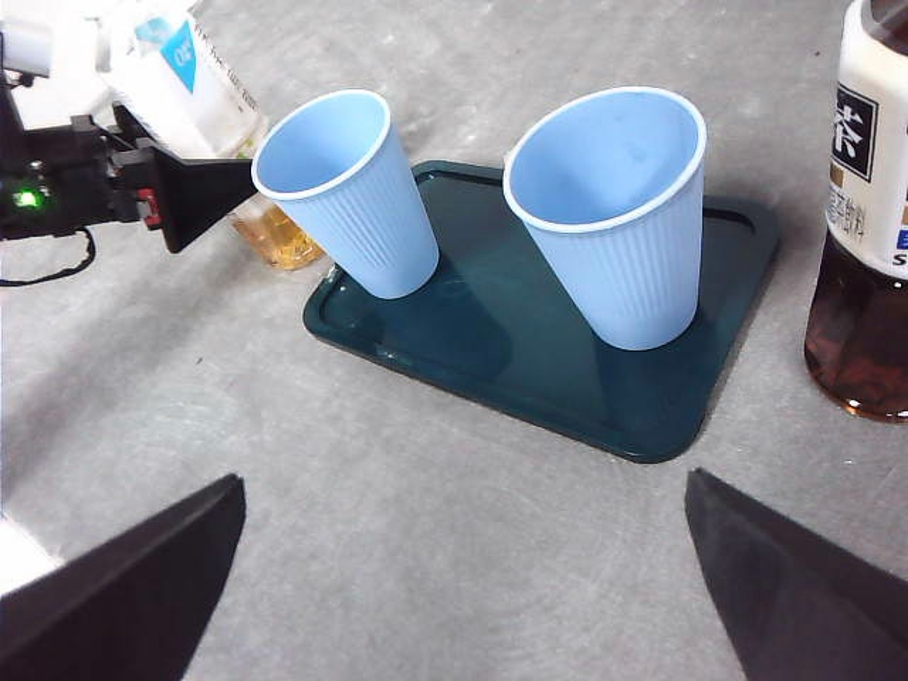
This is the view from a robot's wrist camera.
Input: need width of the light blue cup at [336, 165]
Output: approximately 2.8 inches
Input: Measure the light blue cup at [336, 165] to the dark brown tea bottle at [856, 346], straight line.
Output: approximately 11.5 inches
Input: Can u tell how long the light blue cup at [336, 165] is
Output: approximately 4.6 inches
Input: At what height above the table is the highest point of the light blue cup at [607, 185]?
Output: approximately 4.3 inches
